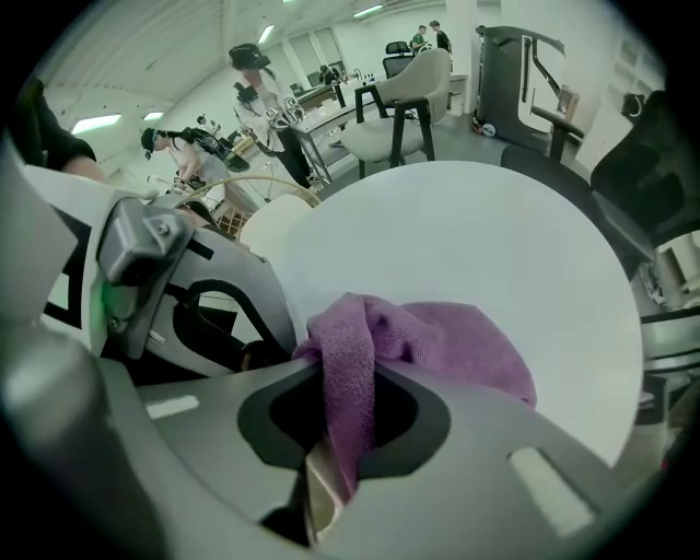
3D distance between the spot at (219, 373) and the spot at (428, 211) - 24 centimeters
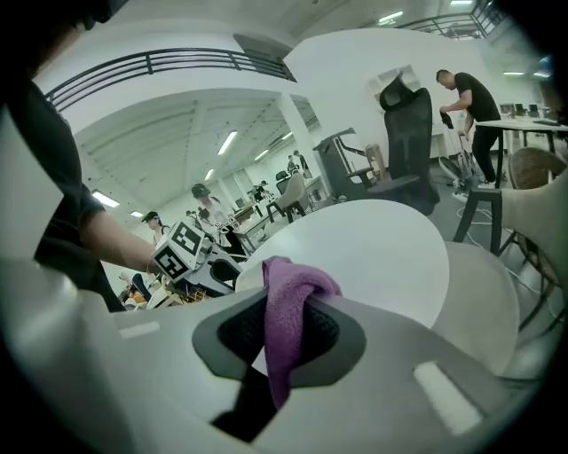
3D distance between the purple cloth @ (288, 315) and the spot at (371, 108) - 351 centimeters
